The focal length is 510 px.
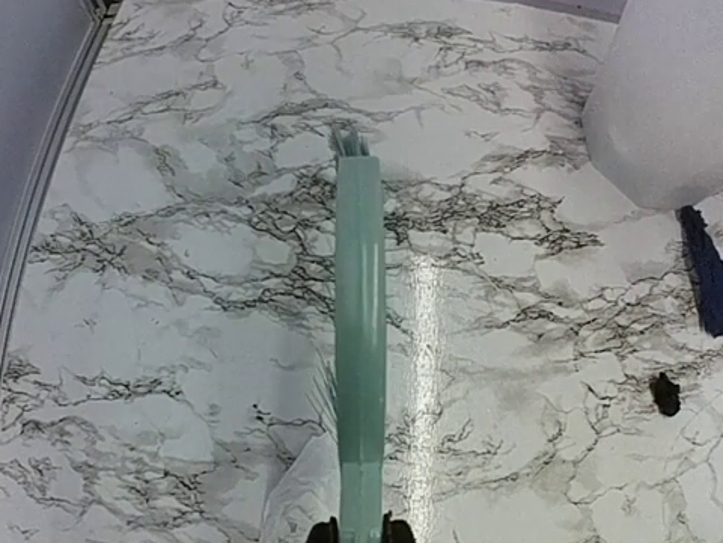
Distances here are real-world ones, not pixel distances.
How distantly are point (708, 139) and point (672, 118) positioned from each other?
0.034 m

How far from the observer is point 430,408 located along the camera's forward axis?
1.267ft

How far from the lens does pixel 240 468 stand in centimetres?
36.7

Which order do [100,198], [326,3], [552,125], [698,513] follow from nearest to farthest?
[698,513] < [100,198] < [552,125] < [326,3]

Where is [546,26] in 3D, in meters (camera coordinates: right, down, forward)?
(0.222, -0.295, 0.538)

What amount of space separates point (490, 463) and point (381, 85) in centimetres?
37.0

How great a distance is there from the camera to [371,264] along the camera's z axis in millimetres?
97

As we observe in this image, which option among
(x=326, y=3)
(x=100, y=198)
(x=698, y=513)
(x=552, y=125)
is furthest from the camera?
(x=326, y=3)

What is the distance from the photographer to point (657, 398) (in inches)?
15.20

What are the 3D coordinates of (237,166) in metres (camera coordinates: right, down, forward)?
(-0.116, -0.098, 0.458)

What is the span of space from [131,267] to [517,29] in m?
0.490

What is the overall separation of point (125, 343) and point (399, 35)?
0.421m

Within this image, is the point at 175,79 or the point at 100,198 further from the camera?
the point at 175,79

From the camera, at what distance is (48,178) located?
459 millimetres

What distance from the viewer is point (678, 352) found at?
404 mm

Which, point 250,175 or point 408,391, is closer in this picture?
point 408,391

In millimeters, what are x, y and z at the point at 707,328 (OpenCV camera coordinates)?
(332, 53, 409)

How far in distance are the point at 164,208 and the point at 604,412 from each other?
42.8 cm

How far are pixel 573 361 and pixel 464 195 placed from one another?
17.5 cm

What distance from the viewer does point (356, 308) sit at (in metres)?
0.095

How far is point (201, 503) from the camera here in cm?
35.6

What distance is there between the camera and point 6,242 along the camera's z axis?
44.3 cm

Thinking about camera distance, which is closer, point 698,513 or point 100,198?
point 698,513
